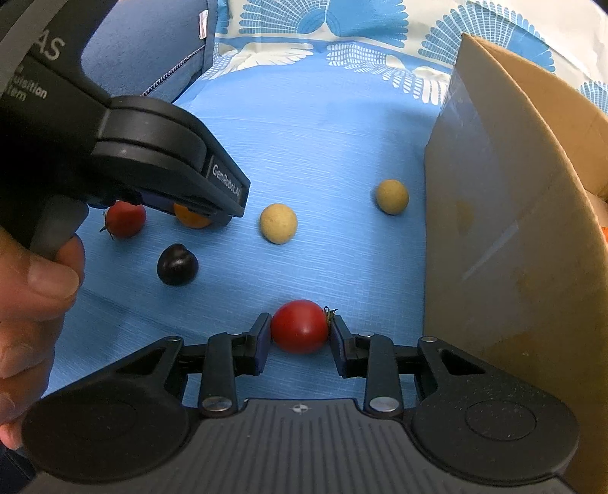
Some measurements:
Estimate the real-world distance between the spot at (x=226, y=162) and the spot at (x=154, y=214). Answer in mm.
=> 151 mm
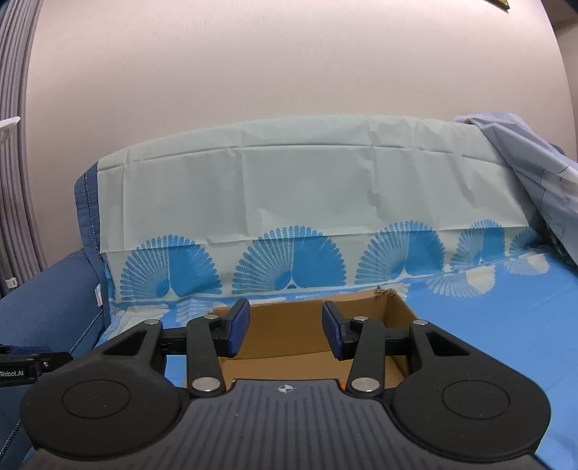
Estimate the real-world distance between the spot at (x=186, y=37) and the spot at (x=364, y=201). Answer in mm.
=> 752 mm
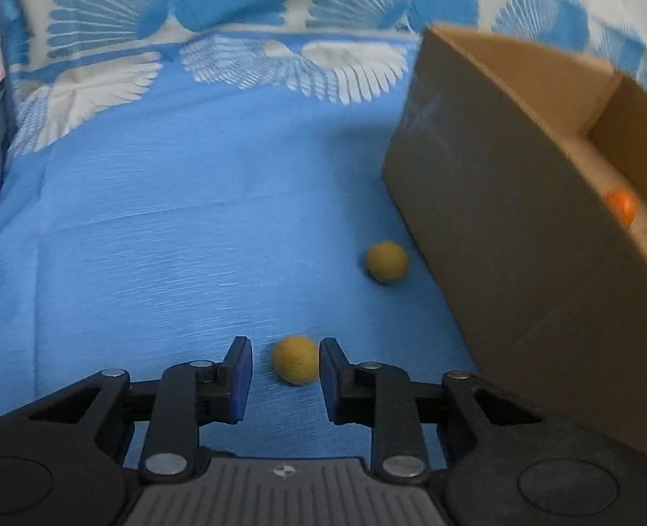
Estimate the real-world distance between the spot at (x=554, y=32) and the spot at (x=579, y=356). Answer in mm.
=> 658 mm
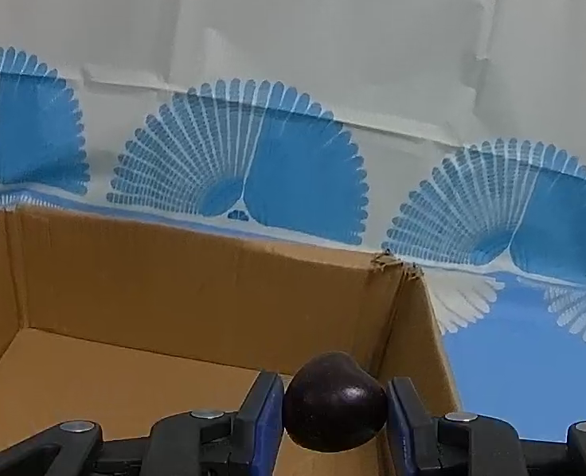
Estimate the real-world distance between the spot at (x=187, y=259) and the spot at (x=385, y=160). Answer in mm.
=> 302 mm
